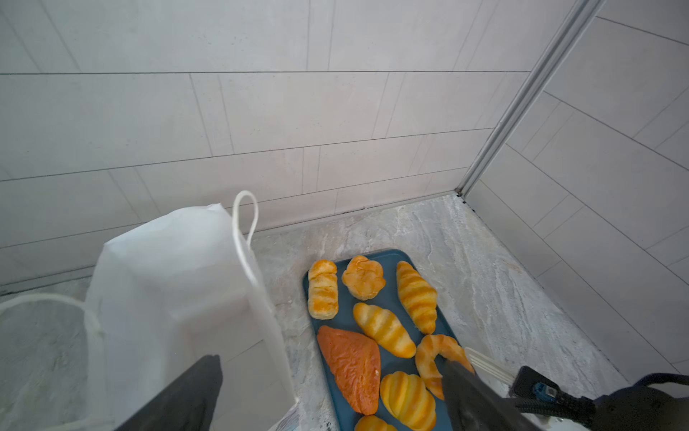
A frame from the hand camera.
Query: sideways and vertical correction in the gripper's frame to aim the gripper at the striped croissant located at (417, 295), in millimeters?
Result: 176 millimeters to the right and 243 millimeters down
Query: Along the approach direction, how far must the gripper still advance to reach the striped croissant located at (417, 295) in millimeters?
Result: 316 millimeters
